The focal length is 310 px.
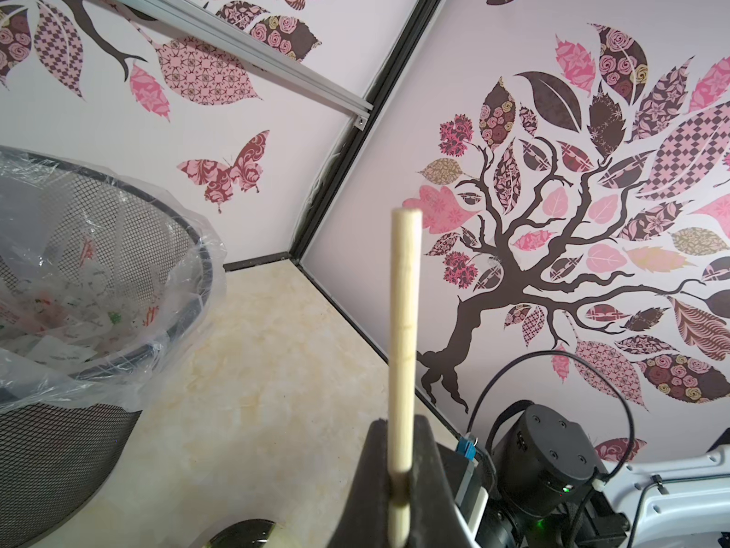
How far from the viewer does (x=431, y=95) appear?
71.2 centimetres

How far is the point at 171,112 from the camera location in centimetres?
48.5

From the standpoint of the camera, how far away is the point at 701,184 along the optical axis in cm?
49.8

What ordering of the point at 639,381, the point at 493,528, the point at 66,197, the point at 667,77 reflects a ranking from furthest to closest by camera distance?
the point at 639,381 → the point at 667,77 → the point at 66,197 → the point at 493,528

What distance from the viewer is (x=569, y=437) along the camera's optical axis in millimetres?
248

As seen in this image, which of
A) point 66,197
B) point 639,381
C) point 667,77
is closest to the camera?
point 66,197

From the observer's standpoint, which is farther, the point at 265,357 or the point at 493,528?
the point at 265,357

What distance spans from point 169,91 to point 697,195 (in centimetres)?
89.3

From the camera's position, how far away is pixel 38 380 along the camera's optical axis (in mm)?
181

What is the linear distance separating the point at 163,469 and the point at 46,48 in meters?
0.465

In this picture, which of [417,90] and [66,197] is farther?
[417,90]

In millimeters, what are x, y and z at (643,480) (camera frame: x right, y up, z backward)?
(276, -192, -288)

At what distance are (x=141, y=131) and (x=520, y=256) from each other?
0.724m

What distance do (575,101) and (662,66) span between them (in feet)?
0.459

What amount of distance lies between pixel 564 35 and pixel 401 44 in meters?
0.349

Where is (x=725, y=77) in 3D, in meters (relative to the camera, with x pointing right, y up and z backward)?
(0.613, 0.313, -0.459)

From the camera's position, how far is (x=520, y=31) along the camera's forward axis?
60.3cm

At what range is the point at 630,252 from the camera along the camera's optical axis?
0.572 meters

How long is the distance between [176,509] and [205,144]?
1.643 feet

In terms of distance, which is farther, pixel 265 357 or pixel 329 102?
pixel 329 102

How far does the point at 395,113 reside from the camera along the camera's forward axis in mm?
760

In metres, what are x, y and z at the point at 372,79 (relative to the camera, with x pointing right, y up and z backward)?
(0.021, 0.444, -0.739)

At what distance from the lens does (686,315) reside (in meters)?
0.544
